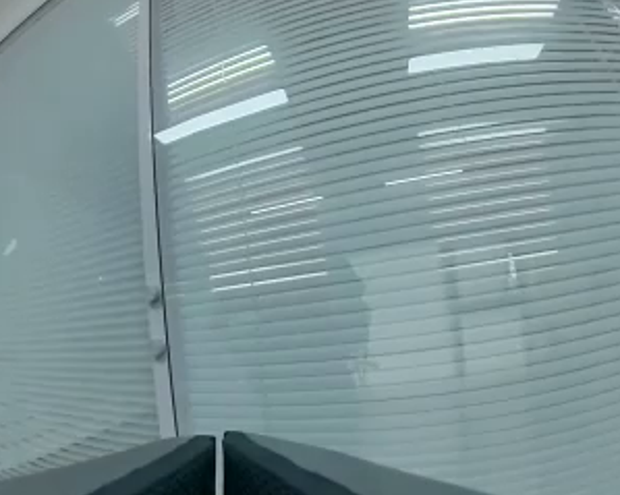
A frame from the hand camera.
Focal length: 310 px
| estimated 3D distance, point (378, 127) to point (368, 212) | 14.8 centimeters |
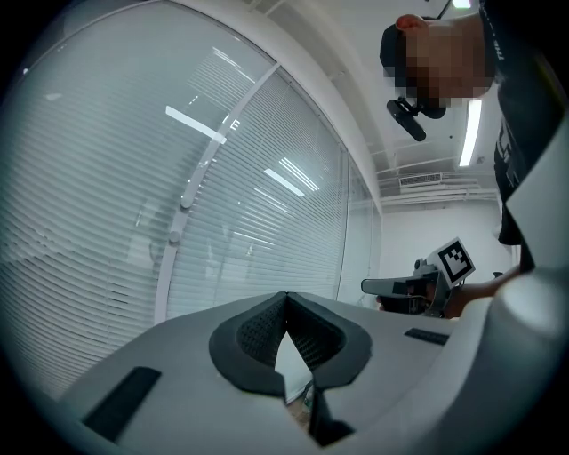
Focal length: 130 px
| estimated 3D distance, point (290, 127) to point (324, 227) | 68.5 centimeters |
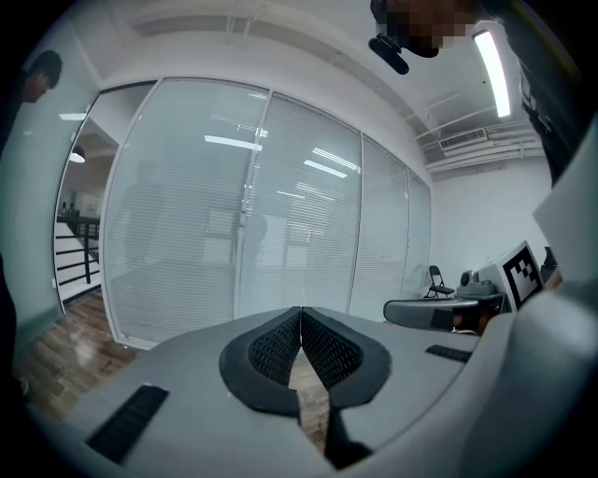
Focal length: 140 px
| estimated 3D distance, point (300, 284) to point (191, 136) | 151.9 centimeters |
